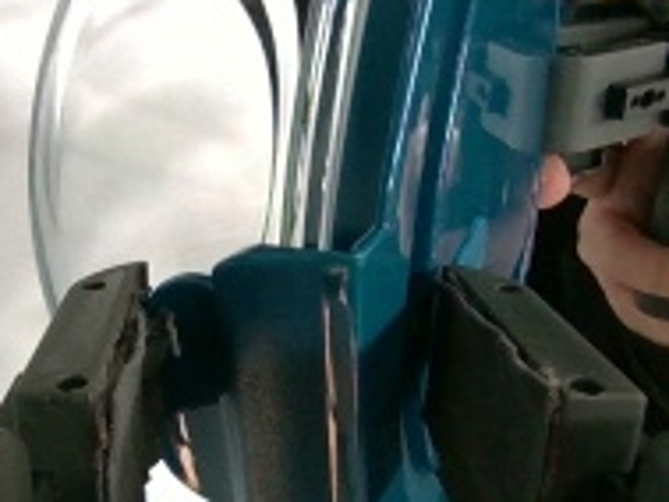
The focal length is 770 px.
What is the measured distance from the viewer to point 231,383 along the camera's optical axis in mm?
99

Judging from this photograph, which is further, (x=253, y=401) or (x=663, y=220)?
(x=663, y=220)

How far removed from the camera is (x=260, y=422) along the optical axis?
9.7 cm

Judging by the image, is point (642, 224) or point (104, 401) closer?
point (104, 401)

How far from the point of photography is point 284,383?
9.5 centimetres

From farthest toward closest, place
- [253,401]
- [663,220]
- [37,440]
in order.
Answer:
[663,220] → [253,401] → [37,440]

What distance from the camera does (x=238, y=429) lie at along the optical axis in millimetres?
99

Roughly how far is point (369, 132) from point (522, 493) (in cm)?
4.6

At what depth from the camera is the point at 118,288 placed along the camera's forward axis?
0.10 meters

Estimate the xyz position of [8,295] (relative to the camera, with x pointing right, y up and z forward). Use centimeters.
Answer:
(-10.6, -1.4, 23.8)

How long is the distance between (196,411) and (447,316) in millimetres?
37

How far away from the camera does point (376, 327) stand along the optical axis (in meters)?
0.10

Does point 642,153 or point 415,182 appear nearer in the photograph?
point 415,182

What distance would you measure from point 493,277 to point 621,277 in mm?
214

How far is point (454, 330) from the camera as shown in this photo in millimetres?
100

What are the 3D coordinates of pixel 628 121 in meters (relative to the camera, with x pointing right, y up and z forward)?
(0.072, 0.032, 0.206)

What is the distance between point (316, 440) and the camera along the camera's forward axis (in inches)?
3.78

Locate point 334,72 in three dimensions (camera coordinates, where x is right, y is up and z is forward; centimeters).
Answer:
(0.0, 2.3, 10.1)

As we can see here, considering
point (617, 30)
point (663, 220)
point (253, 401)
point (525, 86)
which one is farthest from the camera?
point (663, 220)

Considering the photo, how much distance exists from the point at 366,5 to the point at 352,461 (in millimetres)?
58

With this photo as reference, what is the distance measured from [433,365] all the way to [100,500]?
51 millimetres

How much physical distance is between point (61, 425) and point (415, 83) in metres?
0.06

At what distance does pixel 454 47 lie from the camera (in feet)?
0.35
